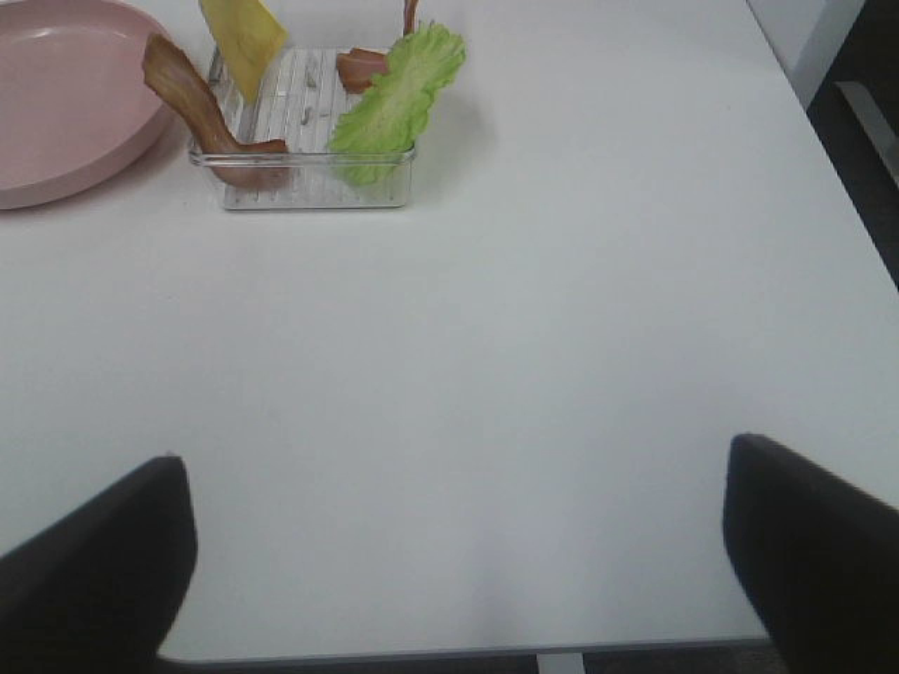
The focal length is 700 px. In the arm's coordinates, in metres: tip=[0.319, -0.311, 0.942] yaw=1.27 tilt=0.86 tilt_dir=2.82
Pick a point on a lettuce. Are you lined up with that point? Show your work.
Lettuce: pixel (395, 98)
Where the gripper would land, going straight down: (429, 617)
Offset right in the image ≈ -0.022 m
Offset up in the image ≈ 0.298 m
Image right, in the arm's axes = (cos(yaw), sin(yaw)) = (cos(1.27), sin(1.27)) = (0.296, 0.955)
Image up, in the arm's axes = (-sin(yaw), cos(yaw)) = (-0.955, 0.296)
Move = offset right · image right + offset up · image up = -0.022 · (0.296, 0.955) + 0.298 · (-0.955, 0.296) = (-0.291, 0.067) m
Goal = tip + move = (0.319, -0.311) + (-0.291, 0.067) = (0.028, -0.244) m
Length of the move = √((-0.291)² + 0.067²) = 0.299 m
Lined up (within 0.02 m)? 0.299 ≥ 0.02, so no
